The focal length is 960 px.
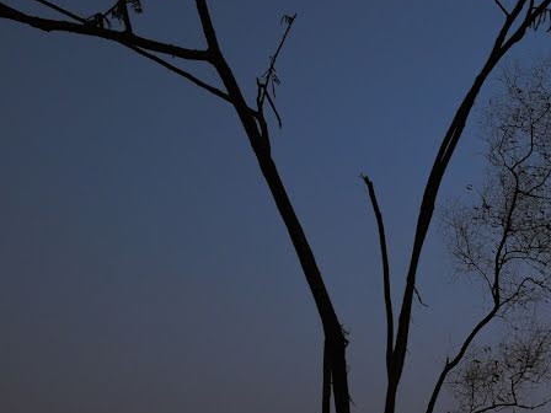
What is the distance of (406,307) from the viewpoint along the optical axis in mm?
1670

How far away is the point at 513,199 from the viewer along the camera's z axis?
4652 millimetres

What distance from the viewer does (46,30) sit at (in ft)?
5.01

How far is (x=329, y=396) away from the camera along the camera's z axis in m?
1.56

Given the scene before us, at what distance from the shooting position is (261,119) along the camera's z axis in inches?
63.2

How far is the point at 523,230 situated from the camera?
15.5 ft

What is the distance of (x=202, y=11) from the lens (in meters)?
1.56
